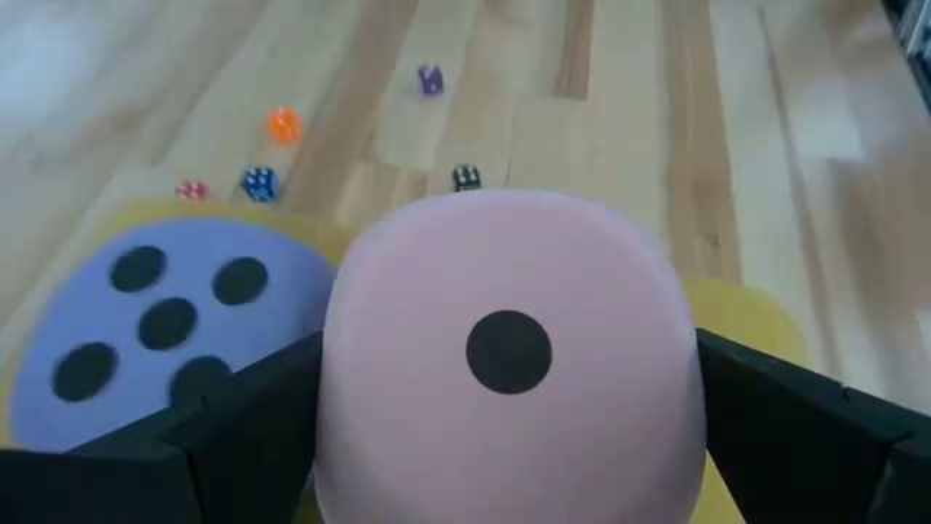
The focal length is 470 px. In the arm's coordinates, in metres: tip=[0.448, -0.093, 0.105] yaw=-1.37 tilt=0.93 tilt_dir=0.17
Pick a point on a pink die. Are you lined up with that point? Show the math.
Pink die: at (508, 350)
Spot straight below the gripper: (511, 348)
Gap right in the picture ≈ -0.003 m
Gap up in the picture ≈ -0.008 m
Picture right, in the arm's axes = (cos(yaw), sin(yaw)) = (cos(-1.37), sin(-1.37)) = (0.199, -0.980)
Picture up, in the arm's axes = (-sin(yaw), cos(yaw)) = (0.980, 0.199)
Move = gap right × picture right + gap up × picture up = -0.003 × (0.199, -0.980) + (-0.008) × (0.980, 0.199) = (-0.008, 0.001) m
Goal = tip + move = (0.448, -0.093) + (-0.008, 0.001) = (0.440, -0.092) m
Length of the move = √((-0.008)² + 0.001²) = 0.008 m
Lined up (within 0.02 m)? 0.008 < 0.02, so yes
